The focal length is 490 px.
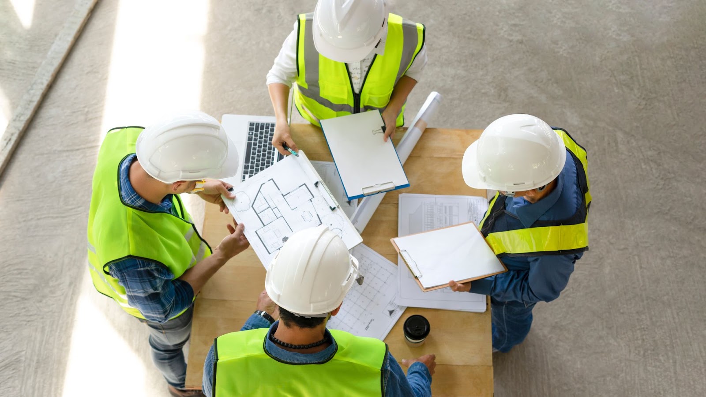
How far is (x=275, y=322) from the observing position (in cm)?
156

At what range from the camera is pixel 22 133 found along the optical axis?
3.45 metres

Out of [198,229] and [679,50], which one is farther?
[679,50]

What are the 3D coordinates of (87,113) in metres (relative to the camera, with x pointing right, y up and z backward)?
(-1.93, 0.62, -3.57)

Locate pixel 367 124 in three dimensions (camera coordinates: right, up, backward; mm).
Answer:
(63, 324, -2160)

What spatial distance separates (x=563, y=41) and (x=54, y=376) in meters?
4.17

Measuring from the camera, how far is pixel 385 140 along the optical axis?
7.00ft

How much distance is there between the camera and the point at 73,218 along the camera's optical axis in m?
3.23

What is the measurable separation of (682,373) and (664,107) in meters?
1.87

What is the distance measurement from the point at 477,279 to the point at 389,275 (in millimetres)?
344

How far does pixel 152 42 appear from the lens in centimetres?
381

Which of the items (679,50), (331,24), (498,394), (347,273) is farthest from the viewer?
(679,50)

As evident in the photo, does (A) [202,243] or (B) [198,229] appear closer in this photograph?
(A) [202,243]

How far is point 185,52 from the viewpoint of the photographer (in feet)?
12.4

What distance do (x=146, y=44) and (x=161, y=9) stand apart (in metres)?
0.35

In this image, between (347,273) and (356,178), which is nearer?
(347,273)

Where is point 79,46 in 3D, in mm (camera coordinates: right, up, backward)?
(-2098, 1167, -3783)

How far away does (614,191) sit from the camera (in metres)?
3.35

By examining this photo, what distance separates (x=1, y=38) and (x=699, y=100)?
525cm

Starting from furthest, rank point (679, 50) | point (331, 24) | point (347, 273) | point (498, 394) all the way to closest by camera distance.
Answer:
point (679, 50) → point (498, 394) → point (331, 24) → point (347, 273)

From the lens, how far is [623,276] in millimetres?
3111

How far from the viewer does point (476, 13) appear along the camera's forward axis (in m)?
3.96

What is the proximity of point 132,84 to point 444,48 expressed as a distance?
93.8 inches
